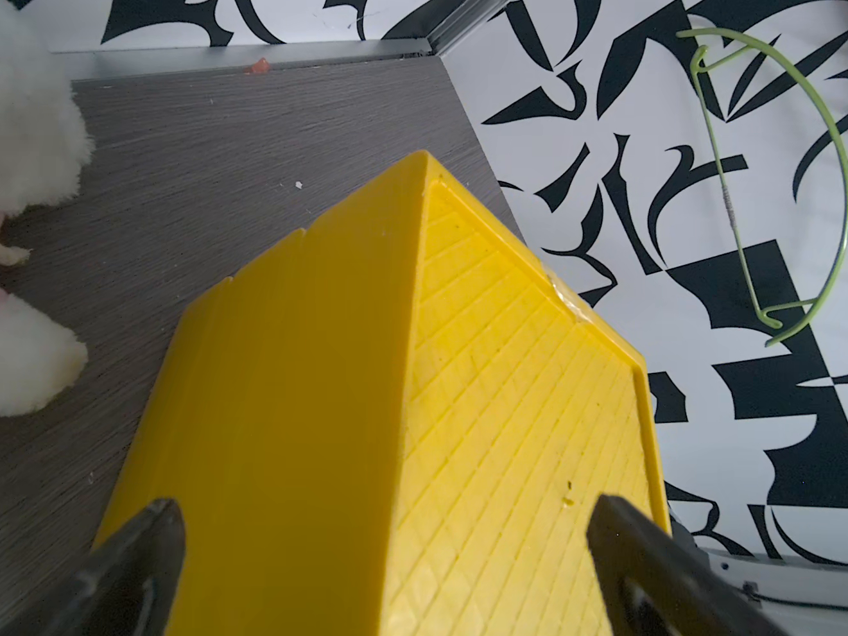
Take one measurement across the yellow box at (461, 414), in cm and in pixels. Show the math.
Actual span ≈ 29.3 cm
Opposite edges: (142, 417), (650, 413)
Apparent span = √((650 − 142)² + (417 − 413)²) = 508 px
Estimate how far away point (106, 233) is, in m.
0.28
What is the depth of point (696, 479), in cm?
78.5
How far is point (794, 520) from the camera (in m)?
0.72
